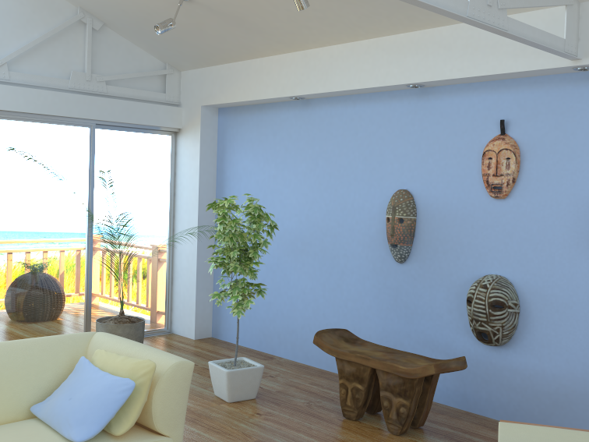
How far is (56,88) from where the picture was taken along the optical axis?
5857 mm

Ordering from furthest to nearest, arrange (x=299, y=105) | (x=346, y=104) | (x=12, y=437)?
(x=299, y=105), (x=346, y=104), (x=12, y=437)

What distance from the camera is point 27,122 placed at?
226 inches

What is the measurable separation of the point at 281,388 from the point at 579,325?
6.96ft

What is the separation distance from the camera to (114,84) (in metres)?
6.29

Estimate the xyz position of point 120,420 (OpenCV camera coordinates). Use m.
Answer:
(-0.75, 0.86, 3.03)

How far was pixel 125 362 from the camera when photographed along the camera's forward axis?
3.18m

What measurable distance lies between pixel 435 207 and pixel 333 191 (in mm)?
984

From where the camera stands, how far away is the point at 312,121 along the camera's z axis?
5673 millimetres

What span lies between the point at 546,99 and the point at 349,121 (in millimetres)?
1629

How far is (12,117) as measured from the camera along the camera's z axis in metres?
5.64

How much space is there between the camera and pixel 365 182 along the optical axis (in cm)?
527

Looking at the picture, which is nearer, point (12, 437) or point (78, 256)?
point (12, 437)

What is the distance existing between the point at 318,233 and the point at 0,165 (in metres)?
2.62

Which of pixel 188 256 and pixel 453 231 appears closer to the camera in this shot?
pixel 453 231

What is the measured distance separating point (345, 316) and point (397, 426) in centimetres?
141

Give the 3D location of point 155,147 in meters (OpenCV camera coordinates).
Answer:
(-1.33, -0.70, 6.64)

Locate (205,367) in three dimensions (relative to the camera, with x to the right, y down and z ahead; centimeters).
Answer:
(-71, 117, 557)

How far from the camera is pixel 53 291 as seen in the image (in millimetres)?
5981

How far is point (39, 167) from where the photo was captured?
584 cm

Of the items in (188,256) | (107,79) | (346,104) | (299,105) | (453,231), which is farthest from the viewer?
(188,256)

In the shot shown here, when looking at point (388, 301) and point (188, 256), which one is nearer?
point (388, 301)

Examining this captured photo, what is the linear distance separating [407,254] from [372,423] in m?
1.25
